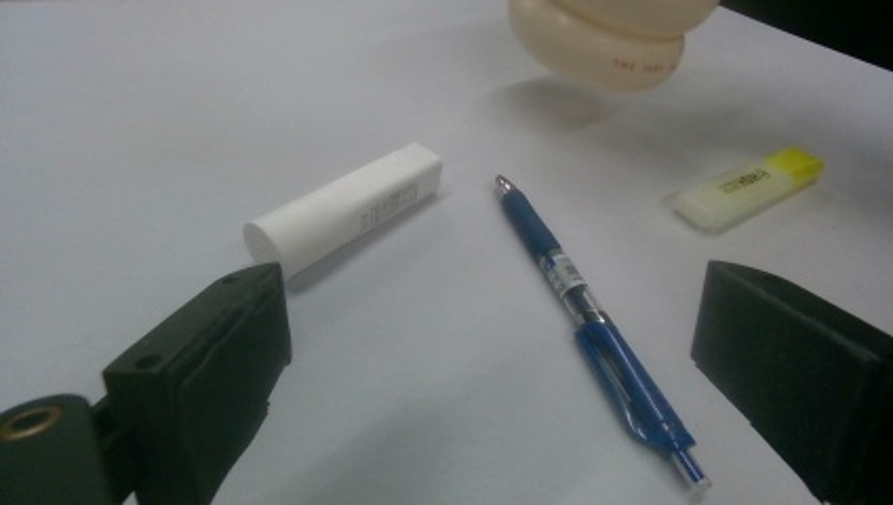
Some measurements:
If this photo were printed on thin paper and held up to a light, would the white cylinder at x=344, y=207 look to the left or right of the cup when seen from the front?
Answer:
Left
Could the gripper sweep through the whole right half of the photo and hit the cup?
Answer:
Yes
